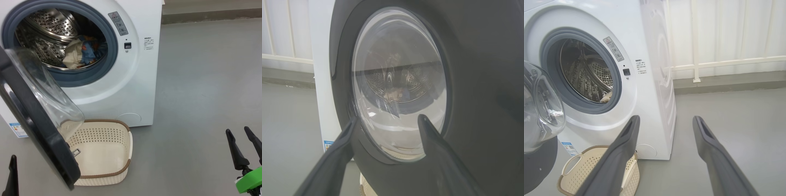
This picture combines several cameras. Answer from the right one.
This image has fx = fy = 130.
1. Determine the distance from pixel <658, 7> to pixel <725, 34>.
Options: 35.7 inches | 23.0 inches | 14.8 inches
35.7 inches
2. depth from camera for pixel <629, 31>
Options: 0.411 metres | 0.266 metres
0.411 metres
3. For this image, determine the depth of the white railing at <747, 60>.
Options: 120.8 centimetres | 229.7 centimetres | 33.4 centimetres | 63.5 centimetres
120.8 centimetres
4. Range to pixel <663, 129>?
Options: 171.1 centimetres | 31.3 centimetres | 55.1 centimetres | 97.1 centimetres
55.1 centimetres
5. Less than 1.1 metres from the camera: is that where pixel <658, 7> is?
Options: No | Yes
Yes
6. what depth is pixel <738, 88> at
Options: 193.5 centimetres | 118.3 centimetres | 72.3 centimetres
118.3 centimetres
